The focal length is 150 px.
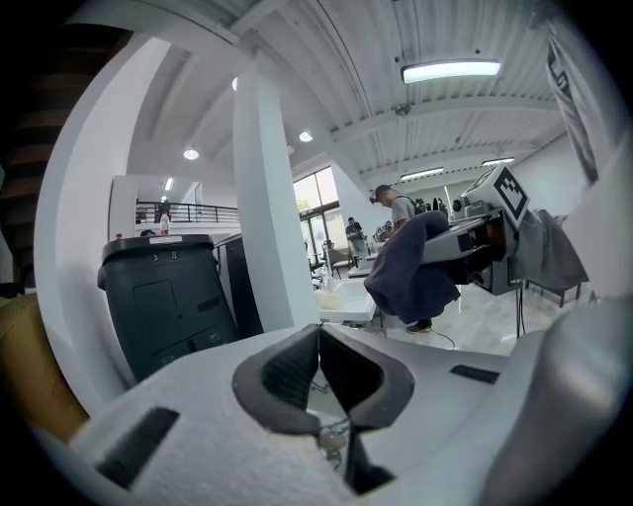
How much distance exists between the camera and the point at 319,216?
19.309ft

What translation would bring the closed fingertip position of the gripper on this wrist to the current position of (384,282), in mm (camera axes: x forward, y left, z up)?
(46, -66, 21)

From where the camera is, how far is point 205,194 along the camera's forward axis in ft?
15.802

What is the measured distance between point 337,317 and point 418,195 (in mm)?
5819

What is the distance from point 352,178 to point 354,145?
94.8cm

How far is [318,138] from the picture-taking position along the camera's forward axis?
1844 mm

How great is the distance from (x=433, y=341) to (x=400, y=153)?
3580 millimetres

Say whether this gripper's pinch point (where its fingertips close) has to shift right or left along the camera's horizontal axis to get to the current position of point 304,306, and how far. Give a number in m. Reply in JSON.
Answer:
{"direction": "left", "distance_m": 0.068}

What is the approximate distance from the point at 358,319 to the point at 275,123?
46.41 inches

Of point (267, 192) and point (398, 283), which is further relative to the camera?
point (267, 192)

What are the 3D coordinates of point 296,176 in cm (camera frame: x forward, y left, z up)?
(585.7, 88.3, 324.8)

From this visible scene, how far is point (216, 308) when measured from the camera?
60.1 cm

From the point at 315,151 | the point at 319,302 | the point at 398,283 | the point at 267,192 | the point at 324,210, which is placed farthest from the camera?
the point at 324,210

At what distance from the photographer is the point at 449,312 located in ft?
5.010

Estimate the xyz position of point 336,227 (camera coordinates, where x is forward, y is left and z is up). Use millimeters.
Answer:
(5667, -756, 981)

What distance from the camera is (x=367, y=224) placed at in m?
4.984

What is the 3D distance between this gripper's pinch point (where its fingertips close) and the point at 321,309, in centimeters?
79.3

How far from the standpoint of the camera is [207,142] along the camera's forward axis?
320.1 cm

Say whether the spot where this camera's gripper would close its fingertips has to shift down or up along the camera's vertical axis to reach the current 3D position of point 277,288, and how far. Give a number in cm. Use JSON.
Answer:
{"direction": "down", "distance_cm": 9.6}

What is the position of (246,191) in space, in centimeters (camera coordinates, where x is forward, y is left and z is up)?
(65.2, 34.0, 30.0)

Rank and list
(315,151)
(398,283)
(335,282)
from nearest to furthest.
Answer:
(398,283) → (335,282) → (315,151)

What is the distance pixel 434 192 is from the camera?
4319mm

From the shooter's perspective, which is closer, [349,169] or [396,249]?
[396,249]

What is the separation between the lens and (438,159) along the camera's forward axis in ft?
8.768

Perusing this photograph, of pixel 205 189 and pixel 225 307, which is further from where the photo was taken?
pixel 205 189

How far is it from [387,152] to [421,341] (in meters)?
3.449

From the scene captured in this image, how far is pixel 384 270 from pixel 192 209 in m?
6.718
